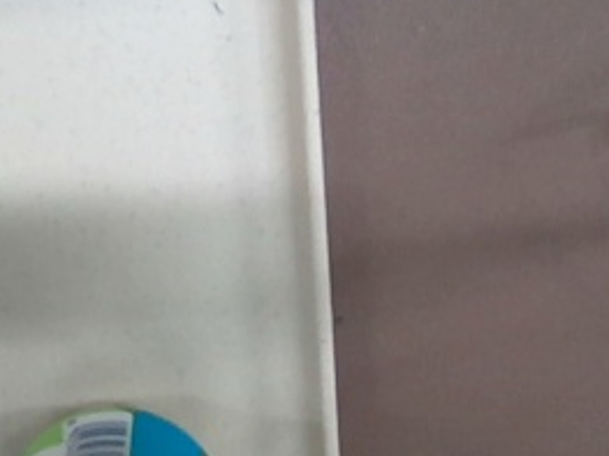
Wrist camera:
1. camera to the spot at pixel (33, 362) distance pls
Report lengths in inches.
8.0 in
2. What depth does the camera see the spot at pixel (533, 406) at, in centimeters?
23.4 cm
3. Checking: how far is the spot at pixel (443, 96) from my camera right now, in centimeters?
21.7 cm
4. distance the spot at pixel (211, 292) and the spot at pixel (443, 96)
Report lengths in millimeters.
70 mm
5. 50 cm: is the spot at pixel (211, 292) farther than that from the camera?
No
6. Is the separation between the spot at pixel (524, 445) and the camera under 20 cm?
No
